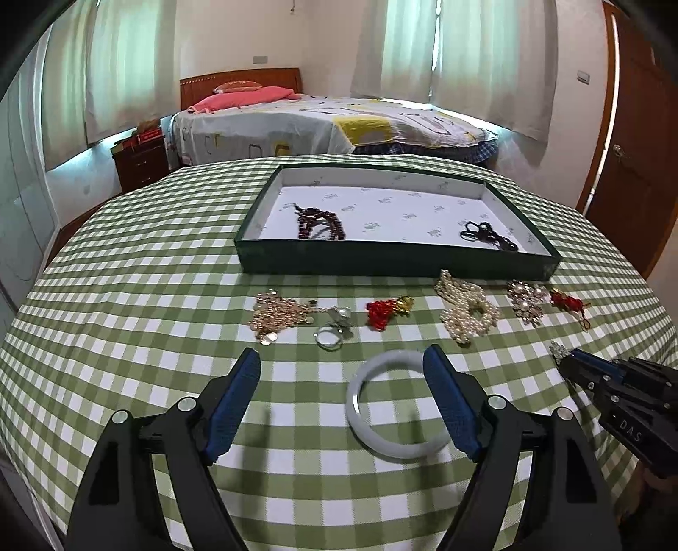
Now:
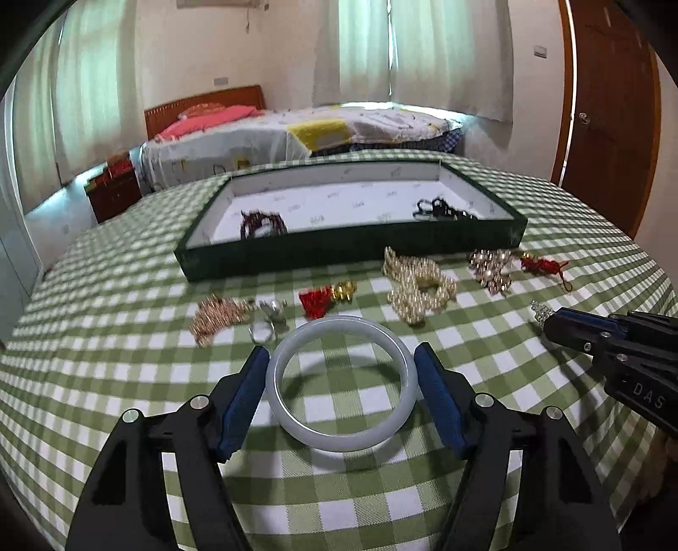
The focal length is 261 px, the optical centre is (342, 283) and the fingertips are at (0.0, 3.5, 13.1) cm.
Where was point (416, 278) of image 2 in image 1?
[467, 302]
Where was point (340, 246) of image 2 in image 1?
[400, 260]
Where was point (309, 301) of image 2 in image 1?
[375, 312]
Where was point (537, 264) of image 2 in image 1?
[565, 301]
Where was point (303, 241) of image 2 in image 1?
[366, 251]
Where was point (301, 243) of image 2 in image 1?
[364, 252]
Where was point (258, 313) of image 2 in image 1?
[323, 317]
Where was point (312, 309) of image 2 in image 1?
[377, 319]
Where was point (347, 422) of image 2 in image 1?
[405, 426]
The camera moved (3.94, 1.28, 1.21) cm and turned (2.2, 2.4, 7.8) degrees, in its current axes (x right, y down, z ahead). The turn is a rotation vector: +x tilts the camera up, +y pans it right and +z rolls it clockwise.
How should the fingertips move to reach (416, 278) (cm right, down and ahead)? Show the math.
In image 1: (467, 302)
Lens distortion: too large to triangulate
Depth by eye ≈ 18.1 cm
Right of the camera ≈ 5.3 cm
Down from the camera ≈ -0.4 cm
From the fingertips = (right, down, depth) - fingertips = (5.3, -0.4, 18.1) - (0.0, 3.5, 13.1) = (5.3, -3.9, 5.0) cm
Between the fingers? no
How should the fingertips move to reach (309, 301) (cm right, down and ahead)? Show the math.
In image 1: (375, 312)
Lens distortion: small
Without the rotation = (375, 312) rotated by (-2.2, -2.4, -7.8) degrees = (368, 318)
Shift in x = 368 - 309 = 59 px
Pixels from centre = 368 - 342 = 26 px
Depth = (focal length * move right - pixels from centre * move ahead) / shift = (261 * 3.94 - 26 * 1.21) / 59 = (1028.34 - 31.46) / 59 = 996.88 / 59 = 16.9 cm
Right of the camera = (x - centre x) * depth / focal length = (309 - 342) * 16.9 / 261 = -2.1 cm
Down from the camera = (y - centre y) * depth / focal length = (301 - 283) * 16.9 / 261 = 1.2 cm
From the fingertips = (right, down, depth) - fingertips = (-2.1, 1.2, 16.9) - (0.0, 3.5, 13.1) = (-2.1, -2.3, 3.8) cm
Between the fingers? no
